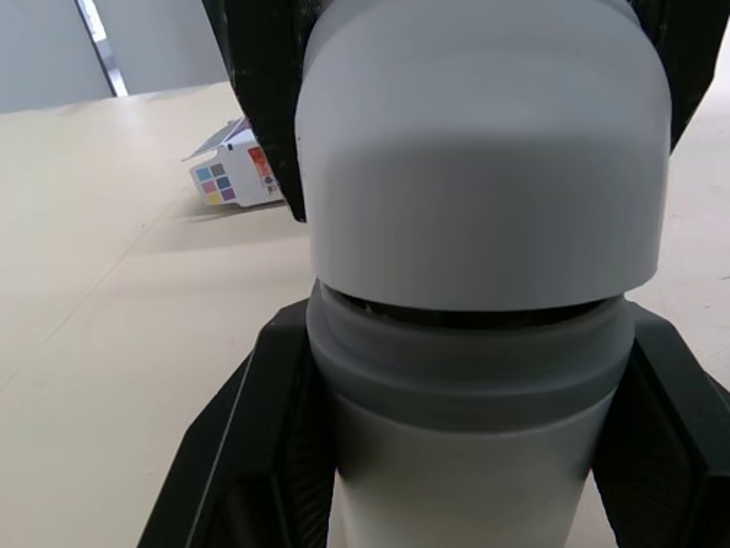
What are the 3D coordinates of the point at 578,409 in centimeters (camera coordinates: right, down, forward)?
(2.5, 1.6, 6.4)

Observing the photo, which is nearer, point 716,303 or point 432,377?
point 432,377

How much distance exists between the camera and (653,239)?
0.061 metres

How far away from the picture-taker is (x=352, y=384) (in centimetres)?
6.7

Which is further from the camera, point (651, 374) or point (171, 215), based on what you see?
point (171, 215)

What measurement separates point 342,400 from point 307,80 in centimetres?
3.8

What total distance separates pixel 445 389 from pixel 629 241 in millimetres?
25

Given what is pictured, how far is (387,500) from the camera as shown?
0.255ft

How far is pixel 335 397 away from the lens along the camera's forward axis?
7.2cm

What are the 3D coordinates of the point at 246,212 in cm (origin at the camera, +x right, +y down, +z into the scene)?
(-6.4, -3.4, 31.5)

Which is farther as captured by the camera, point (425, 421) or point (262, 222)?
point (262, 222)

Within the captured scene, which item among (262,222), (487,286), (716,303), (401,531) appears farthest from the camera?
(262,222)

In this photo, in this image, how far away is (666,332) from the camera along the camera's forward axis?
7.2cm

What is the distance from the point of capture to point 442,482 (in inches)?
2.75

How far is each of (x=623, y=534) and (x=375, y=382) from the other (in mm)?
42

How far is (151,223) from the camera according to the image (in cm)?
32.9

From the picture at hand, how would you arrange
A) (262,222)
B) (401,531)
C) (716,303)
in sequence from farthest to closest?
(262,222) → (716,303) → (401,531)

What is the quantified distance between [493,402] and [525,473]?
14 millimetres

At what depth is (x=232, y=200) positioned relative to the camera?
311 mm

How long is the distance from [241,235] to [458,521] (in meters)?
0.236

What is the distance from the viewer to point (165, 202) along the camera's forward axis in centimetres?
35.1

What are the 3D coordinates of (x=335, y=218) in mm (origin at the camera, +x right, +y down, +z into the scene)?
(-3, -6, 61)

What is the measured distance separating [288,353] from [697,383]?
4.9 centimetres
